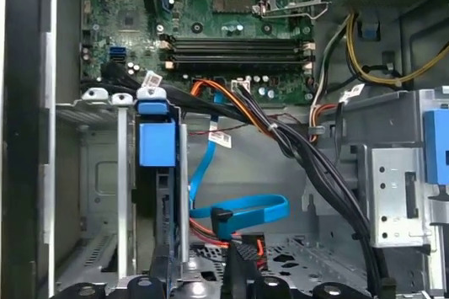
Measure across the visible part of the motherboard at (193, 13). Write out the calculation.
True span: about 24.2 cm
Edges: (82, 11), (315, 16)
Span in the image = sqrt((315 - 82)^2 + (16 - 11)^2) = 233 px
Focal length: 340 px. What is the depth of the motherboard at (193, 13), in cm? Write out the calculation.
Depth = focal length * true span / span in the image = 340 * 24.2 / 233 = 35.3 cm
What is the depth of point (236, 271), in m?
0.13
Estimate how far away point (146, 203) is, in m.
0.21
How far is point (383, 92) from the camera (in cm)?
33.5
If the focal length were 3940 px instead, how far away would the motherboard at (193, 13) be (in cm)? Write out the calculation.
Depth = focal length * true span / span in the image = 3940 * 24.2 / 233 = 409.2 cm
